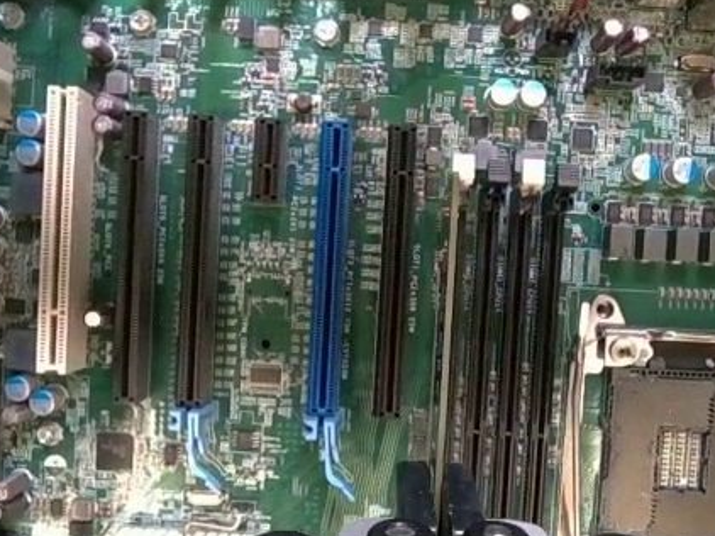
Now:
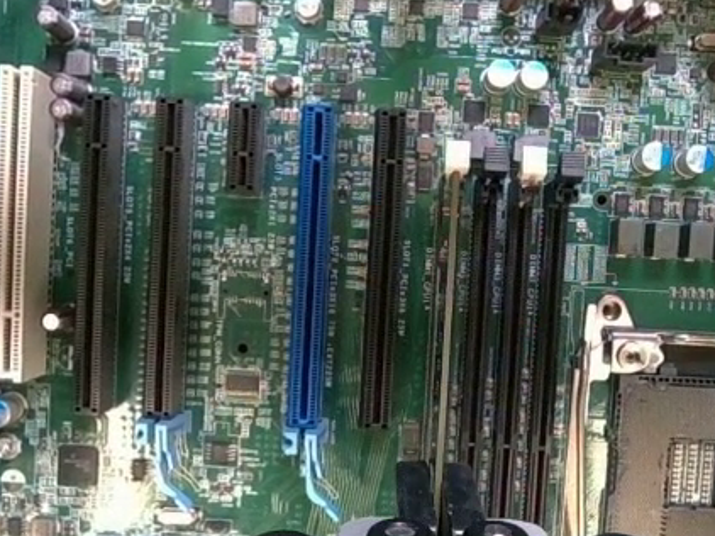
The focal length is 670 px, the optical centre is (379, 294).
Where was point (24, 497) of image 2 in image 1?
[65, 481]
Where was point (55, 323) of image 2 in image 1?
[96, 320]
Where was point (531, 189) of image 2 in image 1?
[530, 197]
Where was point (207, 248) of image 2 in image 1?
[233, 252]
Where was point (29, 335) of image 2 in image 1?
[72, 331]
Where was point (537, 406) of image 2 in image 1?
[537, 397]
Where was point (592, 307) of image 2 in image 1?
[586, 306]
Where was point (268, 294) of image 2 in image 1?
[289, 294]
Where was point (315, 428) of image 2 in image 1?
[333, 416]
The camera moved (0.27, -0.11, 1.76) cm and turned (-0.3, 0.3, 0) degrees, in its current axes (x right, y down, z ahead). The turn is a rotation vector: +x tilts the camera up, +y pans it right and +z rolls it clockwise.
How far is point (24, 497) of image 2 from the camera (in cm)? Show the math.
Match in image 1: (65, 481)
Lens distortion: small
Without the rotation = (65, 481) rotated by (0.3, -0.3, 0) degrees = (61, 478)
Shift in x = 61 - 24 = 37 px
Pixels from centre = 61 - 379 = -318 px
Depth = (focal length * move right - pixels from centre * move ahead) / shift = (670 * 0.27 - (-318) * 1.76) / 37 = (180.9 - (-559.68)) / 37 = 740.58 / 37 = 20.0 cm
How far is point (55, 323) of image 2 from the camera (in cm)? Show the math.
Match in image 1: (96, 320)
Lens distortion: small
Without the rotation = (96, 320) rotated by (0.3, -0.3, 0) degrees = (92, 317)
Shift in x = 92 - 55 = 37 px
Pixels from centre = 92 - 379 = -287 px
Depth = (focal length * move right - pixels from centre * move ahead) / shift = (670 * 0.27 - (-287) * 1.76) / 37 = (180.9 - (-505.12)) / 37 = 686.02 / 37 = 18.5 cm
